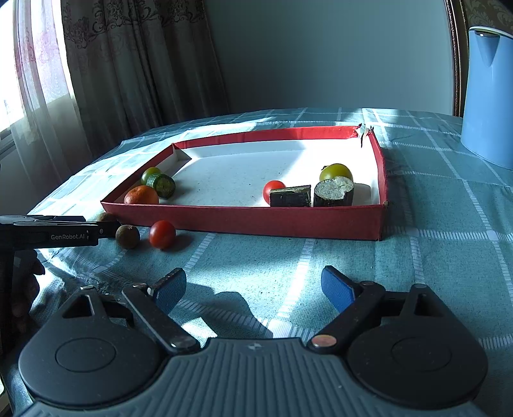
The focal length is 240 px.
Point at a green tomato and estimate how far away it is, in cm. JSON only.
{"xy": [150, 171], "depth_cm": 31.3}
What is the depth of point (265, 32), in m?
0.963
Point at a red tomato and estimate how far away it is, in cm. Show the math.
Location: (163, 232)
Opposite edges: (157, 248), (167, 221)
Size in pixels = sqrt((167 - 157)**2 + (248 - 221)**2) = 29 px
Real size ~ 2.7 cm
Distance = focal length * real size / size in pixels = 240 * 2.7 / 29 = 22.3 cm
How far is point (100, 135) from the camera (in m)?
0.875
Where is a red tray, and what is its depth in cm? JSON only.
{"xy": [221, 174], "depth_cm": 32.1}
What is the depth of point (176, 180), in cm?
33.7
